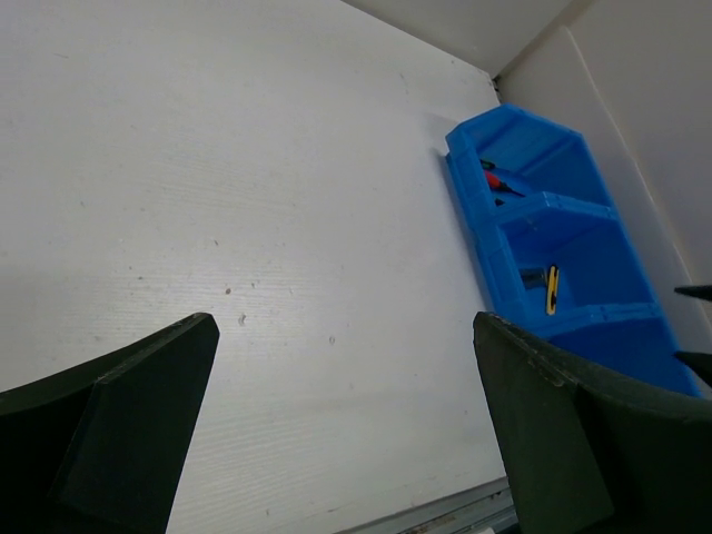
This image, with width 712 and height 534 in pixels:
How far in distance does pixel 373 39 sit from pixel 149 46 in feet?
1.175

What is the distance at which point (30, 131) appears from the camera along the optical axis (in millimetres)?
337

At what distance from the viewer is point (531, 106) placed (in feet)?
2.812

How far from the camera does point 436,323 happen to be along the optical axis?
50.6 centimetres

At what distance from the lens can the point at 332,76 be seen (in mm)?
576

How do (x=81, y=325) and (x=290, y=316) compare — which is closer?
(x=81, y=325)

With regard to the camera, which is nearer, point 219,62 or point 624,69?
point 219,62

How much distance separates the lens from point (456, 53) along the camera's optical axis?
809 mm

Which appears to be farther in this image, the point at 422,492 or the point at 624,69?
the point at 624,69

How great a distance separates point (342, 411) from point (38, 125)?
34.5cm

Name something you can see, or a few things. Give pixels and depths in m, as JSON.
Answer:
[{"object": "bin", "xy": [556, 206], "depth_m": 0.552}]

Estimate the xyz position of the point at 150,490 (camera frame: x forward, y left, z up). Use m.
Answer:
(0.106, 0.051, -0.053)

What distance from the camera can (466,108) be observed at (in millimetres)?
754

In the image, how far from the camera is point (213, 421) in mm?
331

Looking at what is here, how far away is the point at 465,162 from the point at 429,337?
0.862ft

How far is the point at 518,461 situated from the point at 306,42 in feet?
1.950

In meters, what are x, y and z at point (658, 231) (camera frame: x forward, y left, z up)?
(0.669, -0.464, 0.064)

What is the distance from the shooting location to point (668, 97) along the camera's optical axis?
2.185 feet
